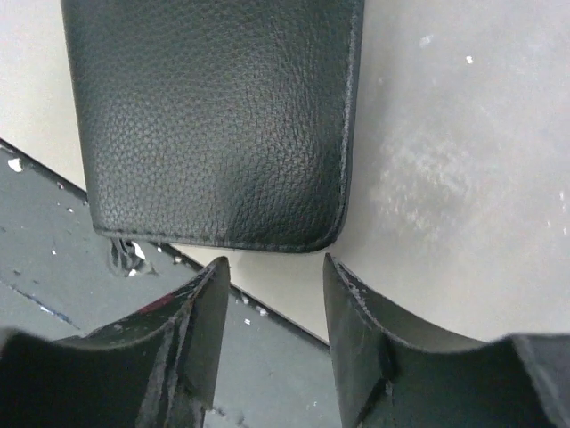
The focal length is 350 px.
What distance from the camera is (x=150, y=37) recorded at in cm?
11.6

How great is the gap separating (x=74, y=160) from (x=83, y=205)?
20mm

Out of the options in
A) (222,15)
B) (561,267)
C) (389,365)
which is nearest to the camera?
(389,365)

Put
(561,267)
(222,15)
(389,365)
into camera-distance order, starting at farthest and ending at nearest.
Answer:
1. (561,267)
2. (222,15)
3. (389,365)

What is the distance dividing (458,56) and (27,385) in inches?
5.82

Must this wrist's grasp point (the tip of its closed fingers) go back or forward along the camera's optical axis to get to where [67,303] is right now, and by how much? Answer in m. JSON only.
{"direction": "forward", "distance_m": 0.023}

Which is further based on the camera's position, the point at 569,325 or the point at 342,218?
the point at 569,325

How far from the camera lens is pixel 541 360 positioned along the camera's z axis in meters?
0.033

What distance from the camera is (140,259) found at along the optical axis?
0.536 feet

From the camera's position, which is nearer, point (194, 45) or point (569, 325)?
point (194, 45)

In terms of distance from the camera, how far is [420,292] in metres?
0.152

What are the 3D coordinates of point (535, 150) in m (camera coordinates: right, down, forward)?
(0.095, -0.025, 0.131)

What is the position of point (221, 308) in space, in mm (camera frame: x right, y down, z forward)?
(-24, 34, 129)

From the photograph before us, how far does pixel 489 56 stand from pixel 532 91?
0.020m

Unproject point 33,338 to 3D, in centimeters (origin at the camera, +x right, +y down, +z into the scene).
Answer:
(-2.6, 1.3, 3.6)

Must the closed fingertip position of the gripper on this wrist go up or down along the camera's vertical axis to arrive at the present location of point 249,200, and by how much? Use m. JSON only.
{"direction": "up", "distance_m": 0.026}

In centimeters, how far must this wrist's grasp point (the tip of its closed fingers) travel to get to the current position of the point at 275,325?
3.5

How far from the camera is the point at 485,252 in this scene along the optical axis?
0.144 m

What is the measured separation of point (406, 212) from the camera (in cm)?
14.3

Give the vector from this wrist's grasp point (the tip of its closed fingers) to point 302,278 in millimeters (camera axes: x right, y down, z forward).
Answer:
(12, 8, 8)

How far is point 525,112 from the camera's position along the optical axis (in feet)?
0.419

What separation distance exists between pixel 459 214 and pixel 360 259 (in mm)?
44

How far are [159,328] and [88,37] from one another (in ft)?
0.345

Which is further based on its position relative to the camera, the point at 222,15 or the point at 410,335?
the point at 222,15

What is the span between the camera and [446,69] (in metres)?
0.127

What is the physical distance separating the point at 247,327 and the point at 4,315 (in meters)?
0.128

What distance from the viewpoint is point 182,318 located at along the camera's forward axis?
3.27 inches
